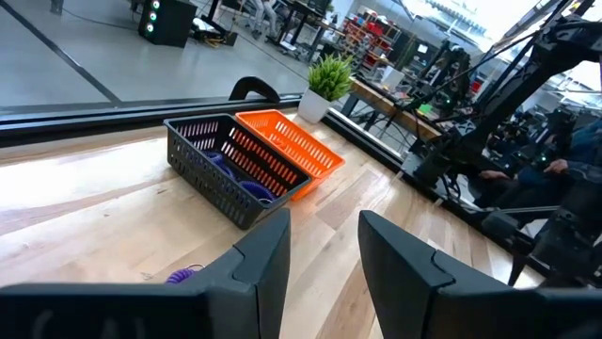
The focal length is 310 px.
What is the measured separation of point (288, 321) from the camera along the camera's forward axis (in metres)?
0.27

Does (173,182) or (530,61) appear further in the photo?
(530,61)

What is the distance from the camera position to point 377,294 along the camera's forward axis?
0.292ft

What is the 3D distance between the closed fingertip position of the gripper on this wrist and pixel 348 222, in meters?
0.35

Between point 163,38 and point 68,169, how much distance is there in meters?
3.32

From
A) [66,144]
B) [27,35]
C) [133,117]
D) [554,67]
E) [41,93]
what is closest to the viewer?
[66,144]

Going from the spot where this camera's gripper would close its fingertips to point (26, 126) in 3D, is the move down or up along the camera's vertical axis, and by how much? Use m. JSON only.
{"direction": "up", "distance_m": 0.063}

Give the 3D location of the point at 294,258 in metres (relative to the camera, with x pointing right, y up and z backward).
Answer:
(-0.010, -0.095, -0.338)

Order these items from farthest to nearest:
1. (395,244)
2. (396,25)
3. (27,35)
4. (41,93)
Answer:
1. (396,25)
2. (27,35)
3. (41,93)
4. (395,244)

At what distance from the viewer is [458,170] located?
718 millimetres

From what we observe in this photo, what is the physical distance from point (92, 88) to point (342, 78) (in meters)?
1.91

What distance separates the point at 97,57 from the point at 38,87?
0.67 metres

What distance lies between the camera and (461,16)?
11.410 ft

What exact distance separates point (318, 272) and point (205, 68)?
3.19 meters

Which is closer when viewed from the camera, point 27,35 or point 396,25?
point 27,35

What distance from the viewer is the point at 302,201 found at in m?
0.44

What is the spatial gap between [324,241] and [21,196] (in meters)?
0.30

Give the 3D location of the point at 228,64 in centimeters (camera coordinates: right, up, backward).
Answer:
(-88.9, 127.2, -357.6)

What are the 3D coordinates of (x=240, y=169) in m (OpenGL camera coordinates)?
(-0.088, 0.004, -0.424)

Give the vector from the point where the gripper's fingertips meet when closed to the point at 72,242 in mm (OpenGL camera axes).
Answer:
(-189, -35, -124)

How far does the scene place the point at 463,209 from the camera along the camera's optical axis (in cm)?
69.6

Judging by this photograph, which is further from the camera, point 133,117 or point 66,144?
point 133,117

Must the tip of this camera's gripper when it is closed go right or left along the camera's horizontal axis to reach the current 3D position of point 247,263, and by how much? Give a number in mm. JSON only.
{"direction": "left", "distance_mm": 22}

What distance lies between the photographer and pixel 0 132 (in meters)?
0.27

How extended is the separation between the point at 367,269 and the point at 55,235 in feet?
0.82

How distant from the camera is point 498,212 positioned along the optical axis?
0.52m

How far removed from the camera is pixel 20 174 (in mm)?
259
